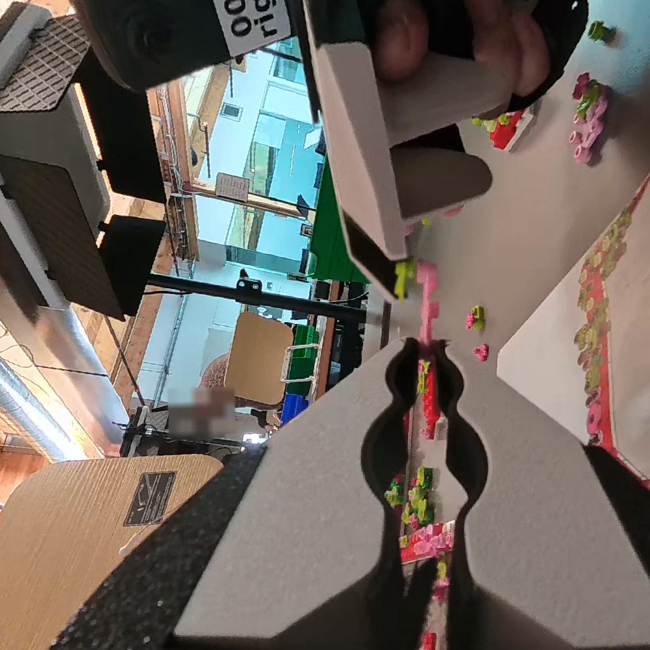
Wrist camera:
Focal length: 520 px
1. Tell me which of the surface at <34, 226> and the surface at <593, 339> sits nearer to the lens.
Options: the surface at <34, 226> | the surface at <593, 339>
the surface at <593, 339>
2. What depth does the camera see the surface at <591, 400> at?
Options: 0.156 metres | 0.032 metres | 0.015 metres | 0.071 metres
0.156 metres
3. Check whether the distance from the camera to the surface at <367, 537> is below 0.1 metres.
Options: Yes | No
Yes
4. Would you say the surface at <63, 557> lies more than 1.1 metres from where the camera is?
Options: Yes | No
No
